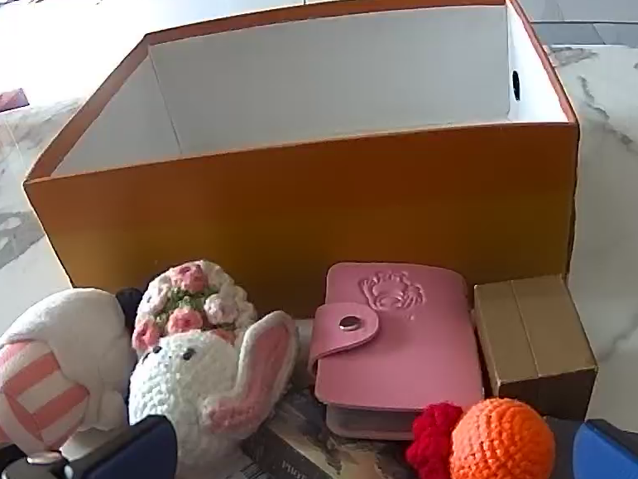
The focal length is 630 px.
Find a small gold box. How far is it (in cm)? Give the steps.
Location: (534, 343)
Endpoints: (484, 362), (588, 339)
Apparent size = √((588 − 484)² + (362 − 339)²) = 107 px
Real size ≈ 5.0 cm
Depth = focal length × real size ÷ apparent size = 630 × 5.0 ÷ 107 = 29.4 cm
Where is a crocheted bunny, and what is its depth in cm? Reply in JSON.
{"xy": [199, 372], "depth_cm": 25.3}
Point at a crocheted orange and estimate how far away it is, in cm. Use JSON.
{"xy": [501, 451], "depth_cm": 22.0}
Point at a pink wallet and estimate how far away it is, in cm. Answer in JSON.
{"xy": [389, 347], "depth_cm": 30.0}
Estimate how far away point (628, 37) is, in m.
1.628
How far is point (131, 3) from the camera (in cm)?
178.6
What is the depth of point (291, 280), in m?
0.364
